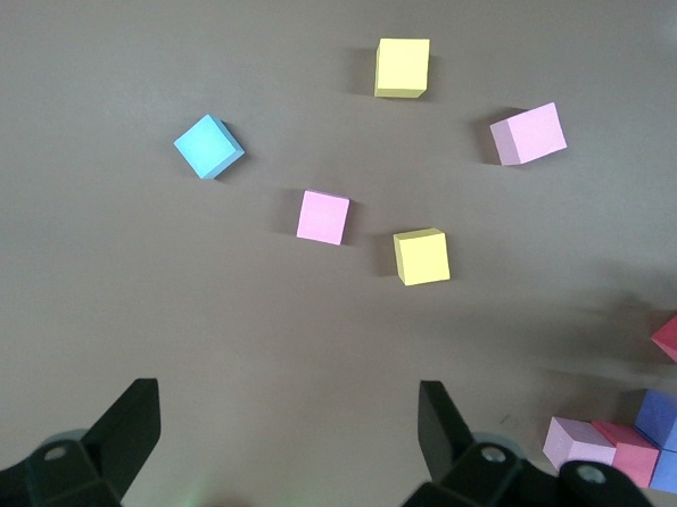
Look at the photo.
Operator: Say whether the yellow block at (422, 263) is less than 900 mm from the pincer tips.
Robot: Yes
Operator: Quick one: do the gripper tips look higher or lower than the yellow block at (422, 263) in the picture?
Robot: Lower
